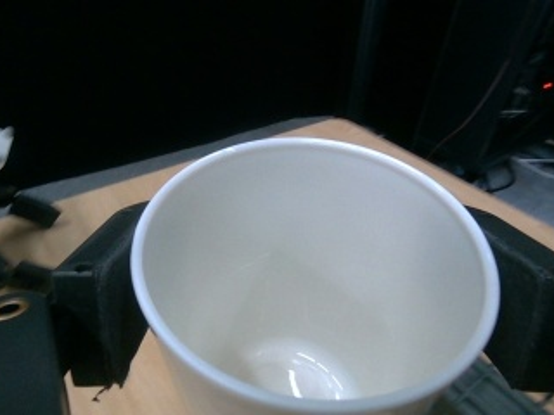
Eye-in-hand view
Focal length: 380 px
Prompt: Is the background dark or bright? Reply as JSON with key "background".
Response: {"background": "dark"}

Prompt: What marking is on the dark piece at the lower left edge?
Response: It has a brass-coloured ring around a hole.

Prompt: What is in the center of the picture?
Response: a white cup

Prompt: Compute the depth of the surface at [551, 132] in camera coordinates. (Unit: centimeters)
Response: 178.5 cm

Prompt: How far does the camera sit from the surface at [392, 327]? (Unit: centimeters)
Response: 10.4 cm

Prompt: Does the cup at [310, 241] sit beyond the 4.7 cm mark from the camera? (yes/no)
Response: yes

